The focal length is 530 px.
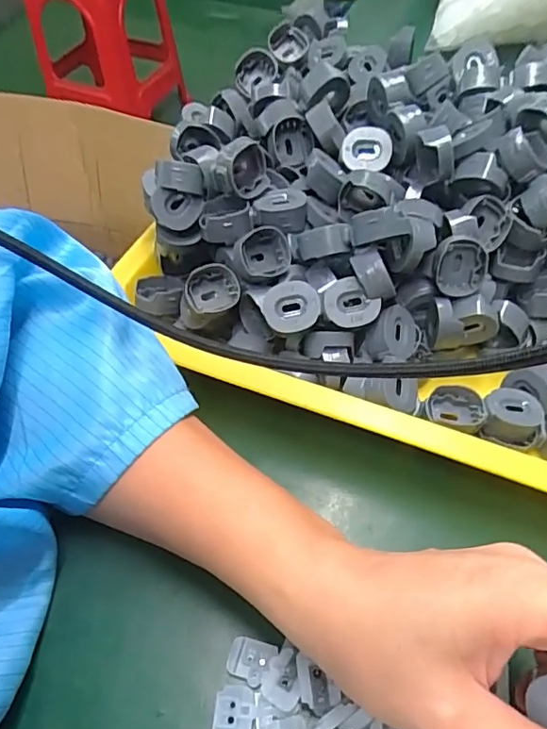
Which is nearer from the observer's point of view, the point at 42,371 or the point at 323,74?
the point at 42,371

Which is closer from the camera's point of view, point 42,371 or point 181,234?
point 42,371

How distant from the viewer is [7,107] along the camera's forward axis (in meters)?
1.05

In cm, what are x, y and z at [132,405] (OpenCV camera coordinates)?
(-6.0, 1.9, 22.5)

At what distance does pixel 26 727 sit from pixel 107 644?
0.04m

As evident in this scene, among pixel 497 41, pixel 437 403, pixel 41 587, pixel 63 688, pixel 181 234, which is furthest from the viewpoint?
pixel 497 41

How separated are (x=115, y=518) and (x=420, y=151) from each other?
0.807 ft

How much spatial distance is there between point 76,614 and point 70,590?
11mm

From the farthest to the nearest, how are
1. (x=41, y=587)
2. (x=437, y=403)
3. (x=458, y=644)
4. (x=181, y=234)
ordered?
(x=181, y=234) → (x=437, y=403) → (x=41, y=587) → (x=458, y=644)

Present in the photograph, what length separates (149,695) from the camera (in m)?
0.20

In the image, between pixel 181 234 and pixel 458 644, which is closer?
pixel 458 644

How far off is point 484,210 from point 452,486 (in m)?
0.15

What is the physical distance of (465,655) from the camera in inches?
5.85

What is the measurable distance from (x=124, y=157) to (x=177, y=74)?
1324 millimetres

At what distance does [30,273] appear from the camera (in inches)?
9.25

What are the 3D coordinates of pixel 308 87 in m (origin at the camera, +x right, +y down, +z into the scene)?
(0.020, -0.154, 0.334)

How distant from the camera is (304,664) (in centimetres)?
19.8

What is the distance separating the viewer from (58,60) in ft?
7.65

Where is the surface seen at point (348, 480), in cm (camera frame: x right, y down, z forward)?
(4.1, 6.7, 29.0)

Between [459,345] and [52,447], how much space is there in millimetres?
215

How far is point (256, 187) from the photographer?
303 millimetres

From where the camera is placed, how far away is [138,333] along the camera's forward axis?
0.25 metres

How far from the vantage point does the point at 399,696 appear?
0.15 m
